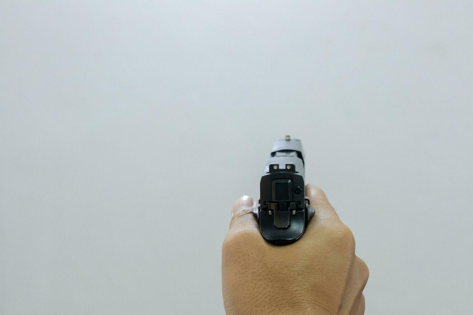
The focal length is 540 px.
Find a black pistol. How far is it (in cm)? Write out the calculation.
Pixel: (283, 194)
Edge pixels: (281, 244), (286, 135)
Apparent size = sqrt((286 - 281)**2 + (244 - 135)**2) = 109 px
True size ~ 7.5 cm
Distance from the camera = focal length * true size / apparent size = 540 * 7.5 / 109 = 37.2 cm
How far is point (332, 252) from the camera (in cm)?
38.2
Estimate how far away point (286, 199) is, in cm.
36.9
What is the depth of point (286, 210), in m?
0.372
